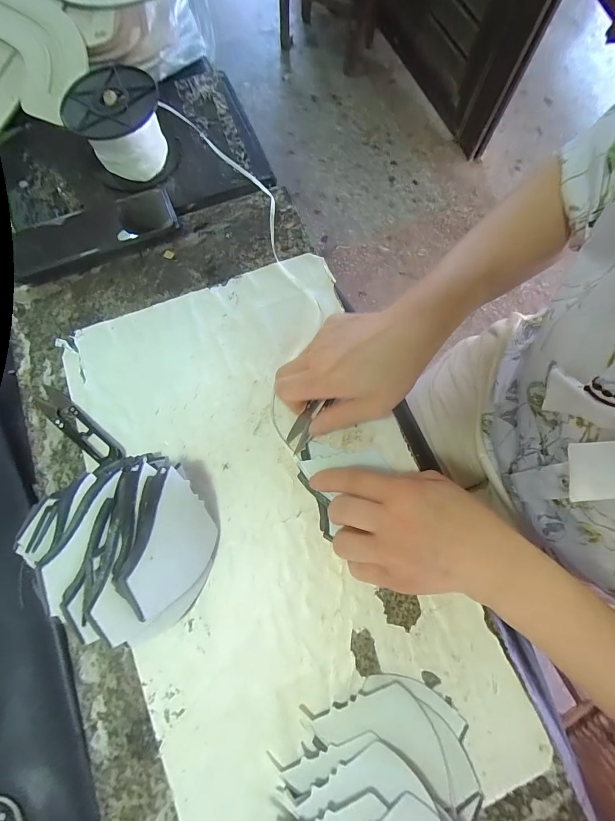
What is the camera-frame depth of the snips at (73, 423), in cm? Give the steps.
Edge pixels: (43, 386), (122, 458)
Physical size across the view ≈ 9.2 cm
Size in pixels = √((122 − 43)² + (458 − 386)²) = 107 px
Focal length ≈ 360 px
Depth = focal length × physical size ÷ size in pixels = 360 × 9.2 ÷ 107 = 31.0 cm
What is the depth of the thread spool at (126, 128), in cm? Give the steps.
Edge pixels: (100, 66), (138, 191)
Physical size across the view ≈ 13.5 cm
Size in pixels = √((138 − 100)² + (191 − 66)²) = 131 px
Depth = focal length × physical size ÷ size in pixels = 360 × 13.5 ÷ 131 = 37.1 cm
